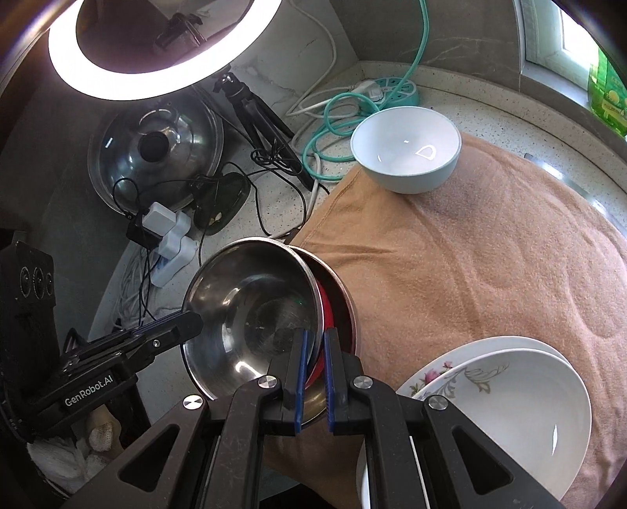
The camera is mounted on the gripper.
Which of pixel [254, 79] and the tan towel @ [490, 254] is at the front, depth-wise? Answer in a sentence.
It looks like the tan towel @ [490, 254] is nearer.
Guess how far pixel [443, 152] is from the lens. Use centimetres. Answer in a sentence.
It's about 18.9 centimetres away.
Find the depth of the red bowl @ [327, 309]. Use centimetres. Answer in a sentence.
The camera is 13.2 centimetres from the red bowl @ [327, 309].
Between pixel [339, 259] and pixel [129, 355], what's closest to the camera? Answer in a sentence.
That would be pixel [129, 355].
